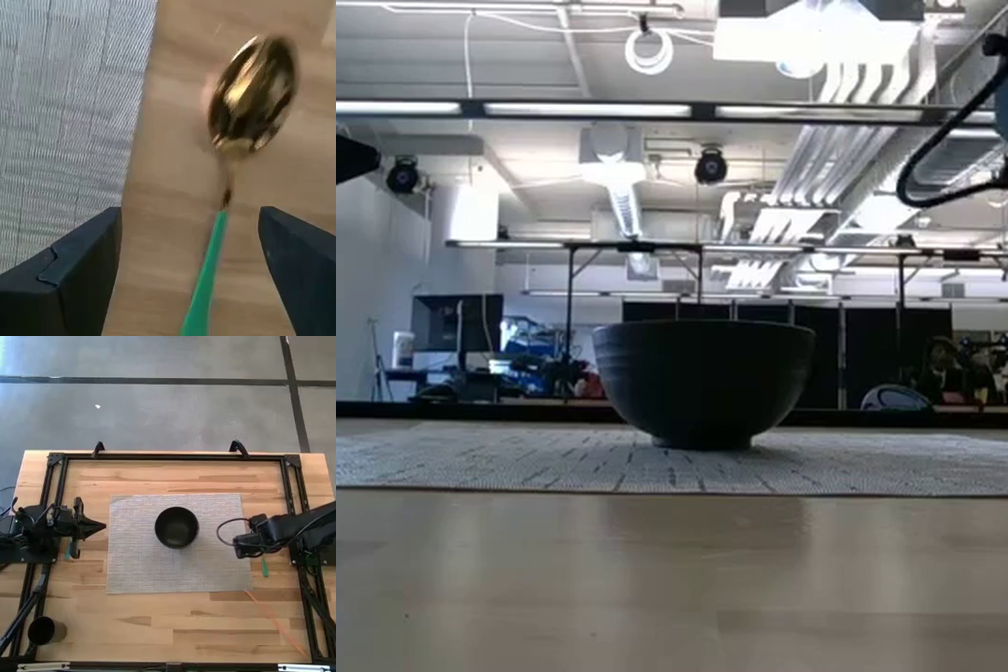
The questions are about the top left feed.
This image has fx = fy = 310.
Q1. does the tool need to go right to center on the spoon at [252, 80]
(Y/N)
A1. Y

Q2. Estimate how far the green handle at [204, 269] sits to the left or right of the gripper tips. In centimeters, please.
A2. 0.8 centimetres to the right

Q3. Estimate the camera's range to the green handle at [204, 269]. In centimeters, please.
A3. 14.8 centimetres

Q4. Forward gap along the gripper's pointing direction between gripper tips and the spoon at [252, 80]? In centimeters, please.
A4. 3.5 centimetres

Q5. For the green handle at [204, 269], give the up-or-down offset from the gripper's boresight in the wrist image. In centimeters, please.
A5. 4.3 centimetres down

